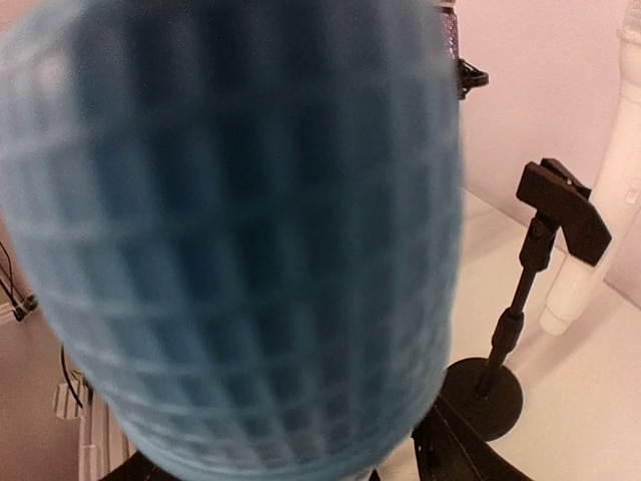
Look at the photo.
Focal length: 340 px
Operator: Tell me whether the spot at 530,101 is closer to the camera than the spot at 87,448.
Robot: no
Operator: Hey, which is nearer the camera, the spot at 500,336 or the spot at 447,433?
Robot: spot at 447,433
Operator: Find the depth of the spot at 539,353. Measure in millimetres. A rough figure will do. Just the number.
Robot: 370
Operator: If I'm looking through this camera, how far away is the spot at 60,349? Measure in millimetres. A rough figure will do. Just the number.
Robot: 468
